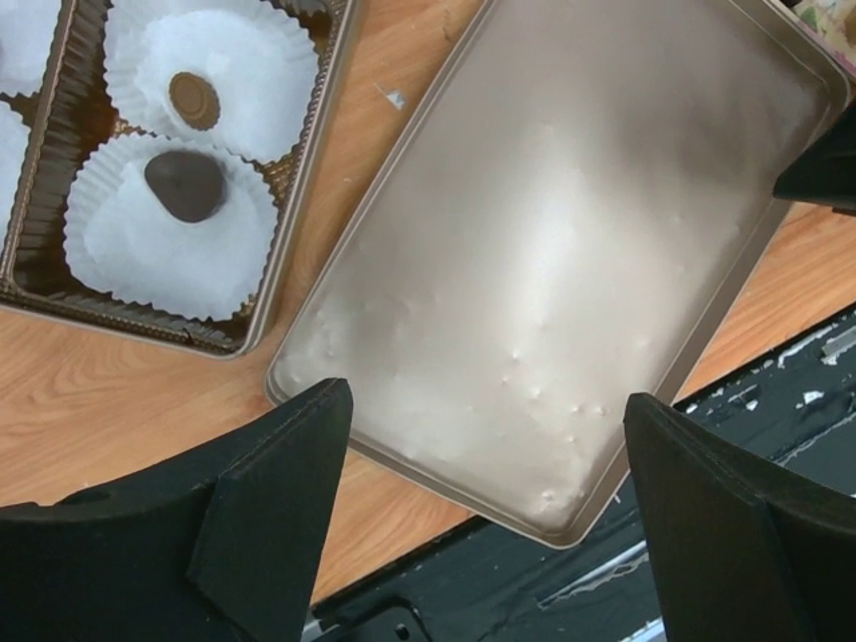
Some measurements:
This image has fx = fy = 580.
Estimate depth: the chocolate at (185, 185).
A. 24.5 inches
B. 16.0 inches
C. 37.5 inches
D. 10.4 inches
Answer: D
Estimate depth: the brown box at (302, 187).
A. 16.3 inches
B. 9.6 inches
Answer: B
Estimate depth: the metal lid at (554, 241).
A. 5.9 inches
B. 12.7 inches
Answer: B
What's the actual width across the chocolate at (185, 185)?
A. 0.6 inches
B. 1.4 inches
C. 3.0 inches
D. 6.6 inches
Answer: B
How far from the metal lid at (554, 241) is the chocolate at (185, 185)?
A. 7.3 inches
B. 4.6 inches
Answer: A
